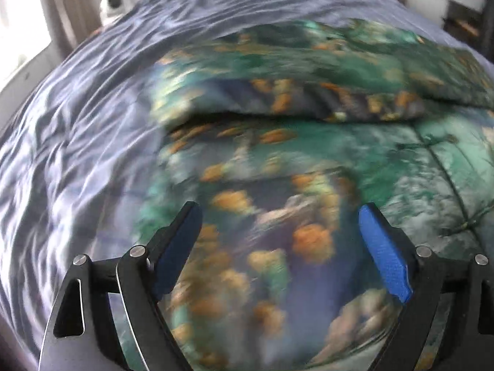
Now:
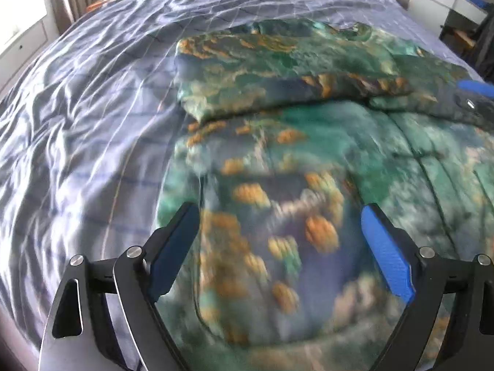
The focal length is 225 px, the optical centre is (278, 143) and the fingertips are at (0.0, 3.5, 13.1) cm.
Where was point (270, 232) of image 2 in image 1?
[254, 242]
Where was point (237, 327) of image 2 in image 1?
[214, 351]
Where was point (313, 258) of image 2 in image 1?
[304, 272]
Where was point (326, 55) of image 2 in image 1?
[318, 54]
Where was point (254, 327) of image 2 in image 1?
[233, 351]
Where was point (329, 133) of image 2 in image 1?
[321, 130]
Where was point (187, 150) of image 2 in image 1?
[169, 157]
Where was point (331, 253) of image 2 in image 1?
[325, 264]
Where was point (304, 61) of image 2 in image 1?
[294, 62]
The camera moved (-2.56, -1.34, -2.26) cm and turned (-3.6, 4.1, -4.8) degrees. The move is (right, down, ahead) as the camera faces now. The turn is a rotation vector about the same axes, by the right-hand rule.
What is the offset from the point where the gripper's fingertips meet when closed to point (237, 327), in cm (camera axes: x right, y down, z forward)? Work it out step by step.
In image 1: (214, 351)
Lens distortion: too large to triangulate
Depth ≈ 10.9 cm
Right of the camera ≈ -2.7 cm
Down from the camera ≈ 12.1 cm
From the fingertips = (right, down, depth) - fingertips = (-2.7, 12.1, 10.9) - (0.0, 3.5, 13.1) = (-2.7, 8.6, -2.2) cm
Between the fingers? no
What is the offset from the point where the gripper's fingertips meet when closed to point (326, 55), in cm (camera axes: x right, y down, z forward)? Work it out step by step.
In image 1: (318, 54)
Lens distortion: small
With the camera's turn undone = (318, 54) rotated by (3.6, -4.1, 4.8) degrees = (310, 41)
Parallax in x = 310 - 326 = -16 px
Pixels from centre = 310 - 278 = 32 px
Depth = (focal length × move right - pixels from centre × move ahead) / parallax = (225 × (-2.56) - 32 × (-2.26)) / (-16) = (-576 - (-72.32)) / (-16) = -503.68 / (-16) = 31.5 cm
Right of the camera ≈ 7.1 cm
Down from the camera ≈ -13.2 cm
From the fingertips = (right, down, depth) - fingertips = (7.1, -13.2, 31.5) - (0.0, 3.5, 13.1) = (7.1, -16.7, 18.4) cm
Between the fingers? no
